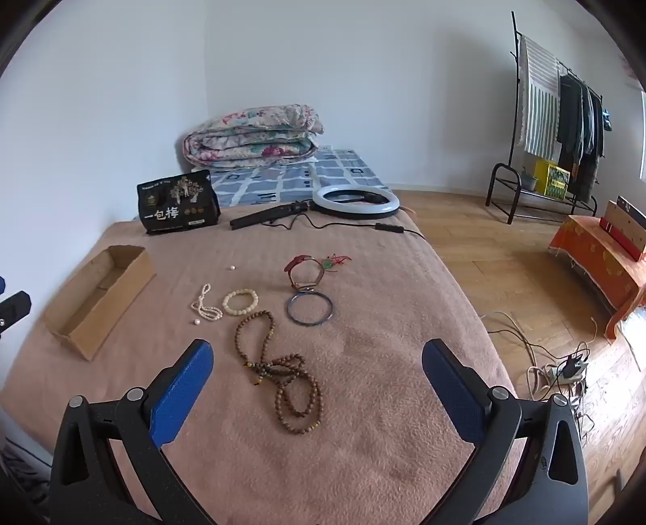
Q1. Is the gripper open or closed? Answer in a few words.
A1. It is open.

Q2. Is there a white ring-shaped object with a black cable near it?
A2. Yes, there is a white ring-shaped object with a black cable near it.

Q3. Report the depth value at the brown beads located at (282, 371). I need it in cm.
A3. Its depth is about 28.1 cm.

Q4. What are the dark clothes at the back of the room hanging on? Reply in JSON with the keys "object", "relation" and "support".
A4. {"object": "dark clothes", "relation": "on", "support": "black metal rack"}

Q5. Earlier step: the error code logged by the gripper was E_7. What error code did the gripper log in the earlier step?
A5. The gripper logged error code E_7.

